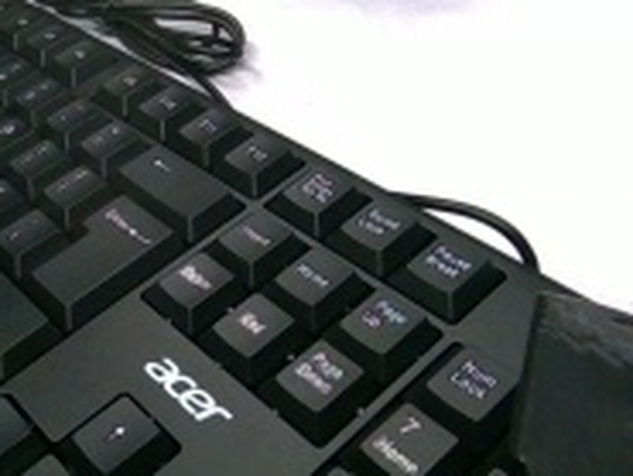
For pixel column 230, row 53 versus pixel column 449, row 337, the deeper object is pixel column 230, row 53.
The estimated depth of pixel column 94, row 303 from the camera is 16.9 centimeters.
Along the camera's viewing axis, pixel column 357, row 275 is 17.3 centimeters out.
The camera sees pixel column 429, row 251 at a depth of 17.6 centimeters.
The estimated distance from pixel column 449, row 337 to pixel column 94, row 303 is 7.9 centimeters.
The depth at pixel column 357, row 227 is 18.2 centimeters.
